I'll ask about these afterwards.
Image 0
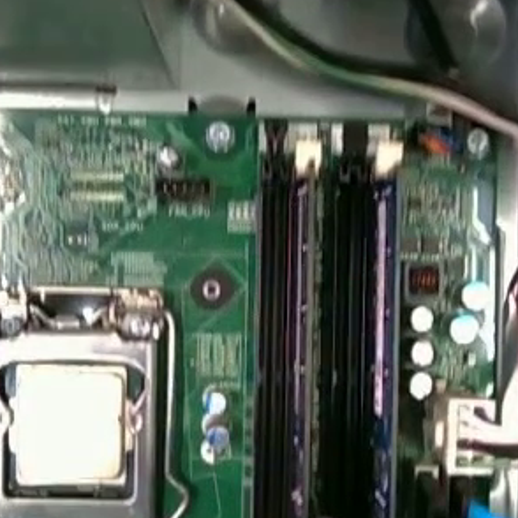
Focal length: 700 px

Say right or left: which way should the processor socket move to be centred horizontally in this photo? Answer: Right
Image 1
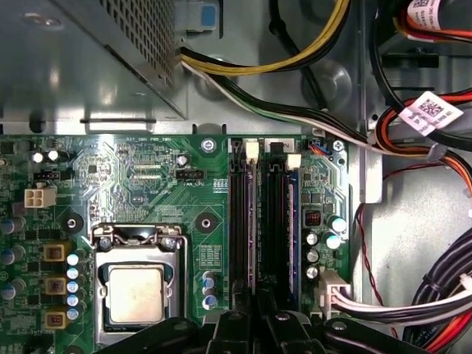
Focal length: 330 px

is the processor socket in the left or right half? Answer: Left
